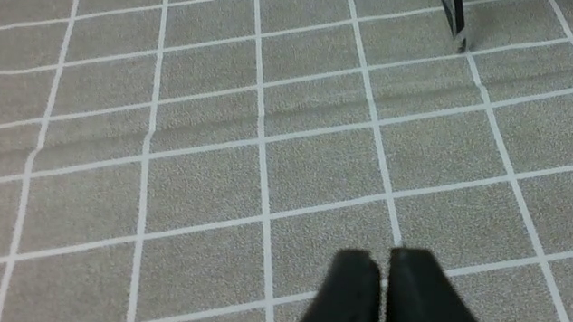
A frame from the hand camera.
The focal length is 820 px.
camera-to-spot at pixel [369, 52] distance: 37 cm.
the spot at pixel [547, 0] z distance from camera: 38 cm.
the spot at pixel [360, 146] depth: 33 cm.
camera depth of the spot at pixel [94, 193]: 34 cm.
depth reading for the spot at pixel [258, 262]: 30 cm.
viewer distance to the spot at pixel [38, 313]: 30 cm.
